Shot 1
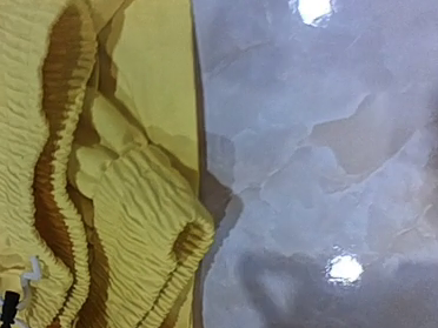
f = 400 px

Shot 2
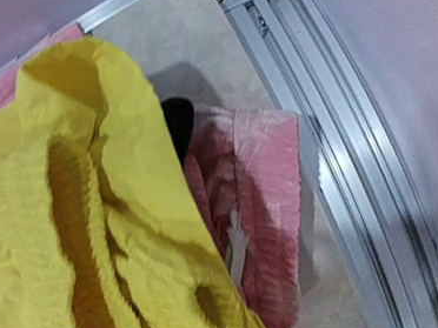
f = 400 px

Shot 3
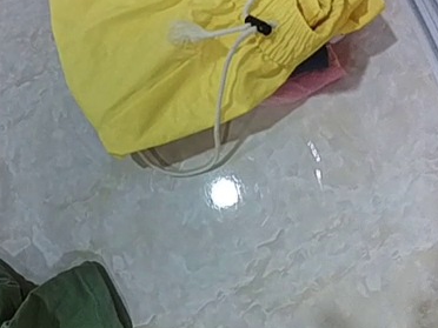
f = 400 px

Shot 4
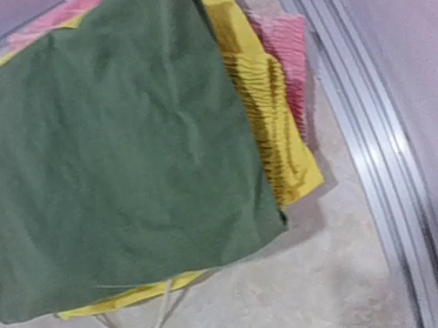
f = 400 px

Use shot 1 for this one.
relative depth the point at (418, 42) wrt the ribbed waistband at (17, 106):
-1.3 inches.
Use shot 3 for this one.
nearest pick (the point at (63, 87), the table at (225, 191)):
The table at (225, 191).
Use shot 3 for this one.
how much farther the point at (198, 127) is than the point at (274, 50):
1.8 inches.
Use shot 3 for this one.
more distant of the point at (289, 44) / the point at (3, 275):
The point at (3, 275).
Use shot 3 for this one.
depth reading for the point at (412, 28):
13.9 inches.
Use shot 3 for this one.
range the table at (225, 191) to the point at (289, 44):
6.0 inches.
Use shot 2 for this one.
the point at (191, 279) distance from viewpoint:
6.1 inches.
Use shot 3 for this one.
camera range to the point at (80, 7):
13.6 inches.
